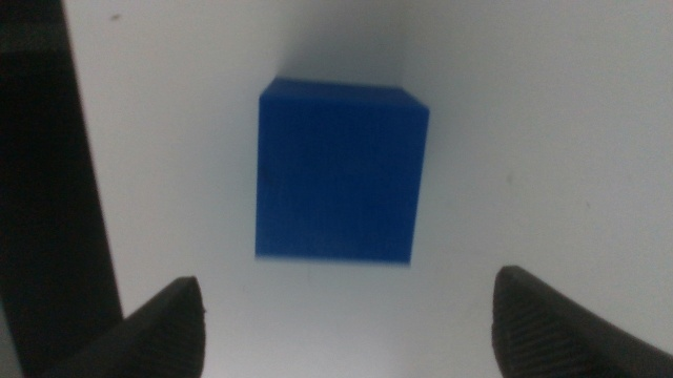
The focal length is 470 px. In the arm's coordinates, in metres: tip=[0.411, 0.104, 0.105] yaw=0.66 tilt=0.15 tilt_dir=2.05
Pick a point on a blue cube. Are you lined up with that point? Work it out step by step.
Blue cube: pixel (342, 131)
Spot straight below the gripper: (350, 262)
Offset right in the picture ≈ 0.000 m
Offset up in the picture ≈ 0.041 m
Picture right, in the arm's axes = (cos(yaw), sin(yaw)) = (cos(0.66), sin(0.66)) = (0.790, 0.613)
Picture up, in the arm's axes = (-sin(yaw), cos(yaw)) = (-0.613, 0.790)
Move = offset right × picture right + offset up × picture up = 0.000 × (0.790, 0.613) + 0.041 × (-0.613, 0.790) = (-0.025, 0.032) m
New position = tip + move = (0.411, 0.104) + (-0.025, 0.032) = (0.386, 0.136) m
Distance to move = √((-0.025)² + 0.032²) = 0.041 m
Lined up (within 0.02 m)? 0.041 ≥ 0.02, so no
